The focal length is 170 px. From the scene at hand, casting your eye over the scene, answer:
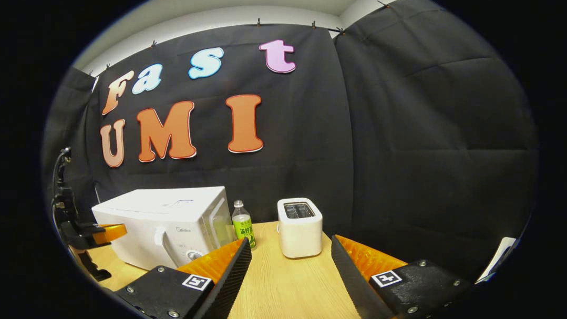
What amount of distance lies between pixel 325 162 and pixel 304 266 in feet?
1.867

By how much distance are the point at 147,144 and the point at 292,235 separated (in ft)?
2.773

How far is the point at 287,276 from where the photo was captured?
33.7 cm

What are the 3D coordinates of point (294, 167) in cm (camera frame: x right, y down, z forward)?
(5.3, 4.6, 80.0)

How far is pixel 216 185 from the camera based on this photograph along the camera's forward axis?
74.3cm

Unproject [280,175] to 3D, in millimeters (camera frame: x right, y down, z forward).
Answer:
(-15, 87, 791)

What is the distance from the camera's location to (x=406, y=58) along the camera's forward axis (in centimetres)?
45.8

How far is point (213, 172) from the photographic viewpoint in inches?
29.00

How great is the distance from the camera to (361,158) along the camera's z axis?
0.802m

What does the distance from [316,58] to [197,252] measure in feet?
3.575

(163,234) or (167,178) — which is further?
(167,178)

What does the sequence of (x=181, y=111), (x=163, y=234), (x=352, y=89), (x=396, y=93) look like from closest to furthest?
1. (x=163, y=234)
2. (x=396, y=93)
3. (x=181, y=111)
4. (x=352, y=89)

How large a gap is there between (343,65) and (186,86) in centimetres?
90.2

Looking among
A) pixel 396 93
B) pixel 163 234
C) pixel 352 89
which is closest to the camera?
pixel 163 234

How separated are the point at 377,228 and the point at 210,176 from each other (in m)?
0.869

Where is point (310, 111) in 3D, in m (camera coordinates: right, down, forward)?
(0.135, -0.272, 0.801)

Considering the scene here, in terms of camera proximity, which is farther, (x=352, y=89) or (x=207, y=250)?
(x=352, y=89)

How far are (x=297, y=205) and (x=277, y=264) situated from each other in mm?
222

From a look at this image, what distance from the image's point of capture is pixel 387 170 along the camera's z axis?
0.656 metres

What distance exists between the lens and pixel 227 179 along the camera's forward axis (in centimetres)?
74.9

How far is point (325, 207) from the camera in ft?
2.740

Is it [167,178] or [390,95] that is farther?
[167,178]

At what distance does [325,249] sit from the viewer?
0.446 m
